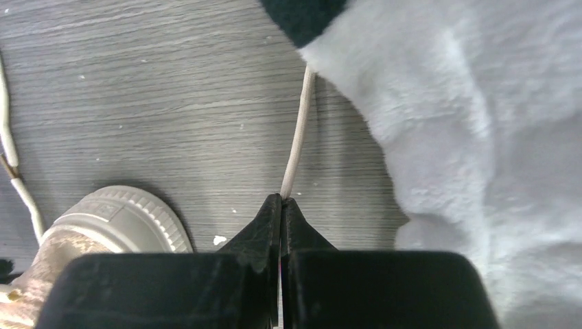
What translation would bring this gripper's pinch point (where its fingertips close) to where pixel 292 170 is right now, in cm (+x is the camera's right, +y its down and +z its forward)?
(0.6, -1.7, 1.0)

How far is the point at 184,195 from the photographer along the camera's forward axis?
193 mm

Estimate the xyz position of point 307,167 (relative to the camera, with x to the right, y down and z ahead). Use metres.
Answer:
(0.012, 0.000, 0.169)

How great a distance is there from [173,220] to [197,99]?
81 millimetres

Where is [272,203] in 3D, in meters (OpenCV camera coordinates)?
(-0.007, 0.015, 0.130)

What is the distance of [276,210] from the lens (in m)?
0.122

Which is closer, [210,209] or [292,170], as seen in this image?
[292,170]

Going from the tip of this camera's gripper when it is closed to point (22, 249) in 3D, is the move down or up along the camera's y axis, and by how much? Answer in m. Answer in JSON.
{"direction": "down", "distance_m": 0.051}

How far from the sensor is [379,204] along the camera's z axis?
0.168m

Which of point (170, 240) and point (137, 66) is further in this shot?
point (170, 240)

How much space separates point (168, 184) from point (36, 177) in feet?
0.356

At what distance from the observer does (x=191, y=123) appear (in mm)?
173

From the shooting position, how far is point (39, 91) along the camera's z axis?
18.6cm

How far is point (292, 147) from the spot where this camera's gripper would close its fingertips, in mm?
32

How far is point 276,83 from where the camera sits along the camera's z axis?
0.155 meters

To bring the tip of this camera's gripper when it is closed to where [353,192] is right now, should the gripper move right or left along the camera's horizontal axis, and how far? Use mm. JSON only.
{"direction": "right", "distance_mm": 40}

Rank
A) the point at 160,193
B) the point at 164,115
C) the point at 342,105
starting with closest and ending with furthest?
the point at 342,105 → the point at 164,115 → the point at 160,193

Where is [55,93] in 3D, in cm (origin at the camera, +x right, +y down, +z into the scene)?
(-14.5, -4.7, 18.4)

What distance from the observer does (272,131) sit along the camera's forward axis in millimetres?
165

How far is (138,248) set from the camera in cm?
16.7

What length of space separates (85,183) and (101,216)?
5.9cm

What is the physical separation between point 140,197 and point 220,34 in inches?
4.36

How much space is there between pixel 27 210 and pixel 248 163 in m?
0.192

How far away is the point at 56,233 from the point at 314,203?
142 mm

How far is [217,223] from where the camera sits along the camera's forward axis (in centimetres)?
19.6

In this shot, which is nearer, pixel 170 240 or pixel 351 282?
pixel 351 282

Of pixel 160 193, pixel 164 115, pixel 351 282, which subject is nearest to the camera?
pixel 351 282
